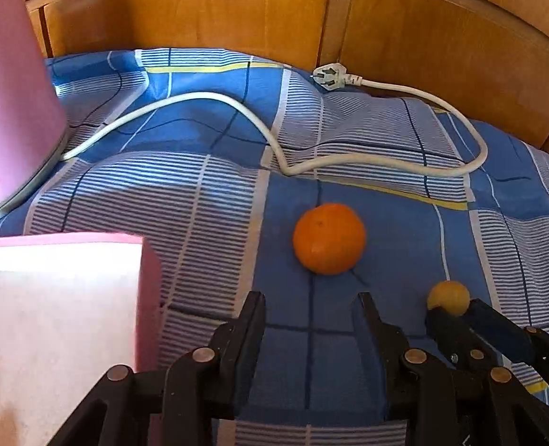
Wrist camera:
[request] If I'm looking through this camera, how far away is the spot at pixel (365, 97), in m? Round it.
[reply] Roughly 0.27 meters.
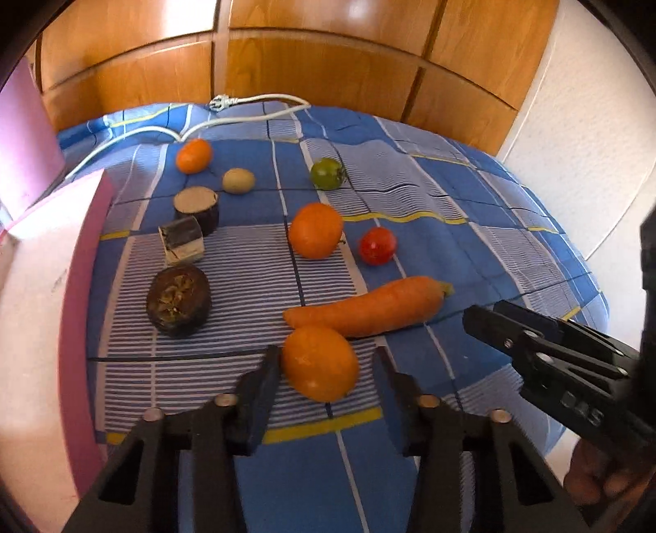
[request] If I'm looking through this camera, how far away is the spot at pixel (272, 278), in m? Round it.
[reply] Roughly 0.16 meters.
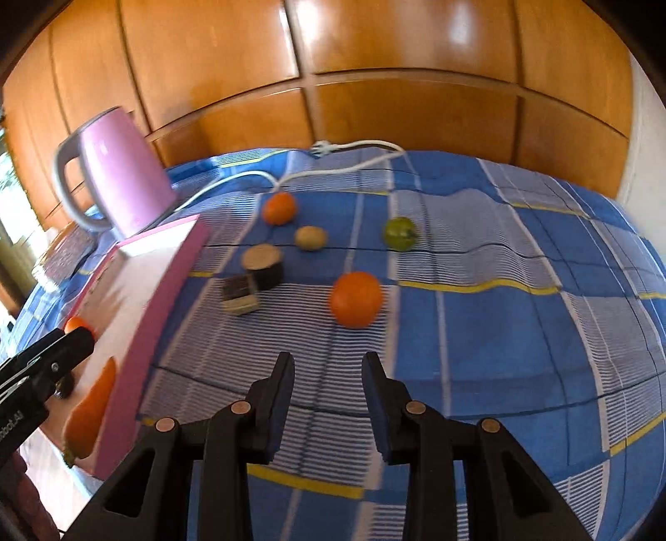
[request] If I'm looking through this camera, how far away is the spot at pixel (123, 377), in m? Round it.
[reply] Roughly 0.14 meters.
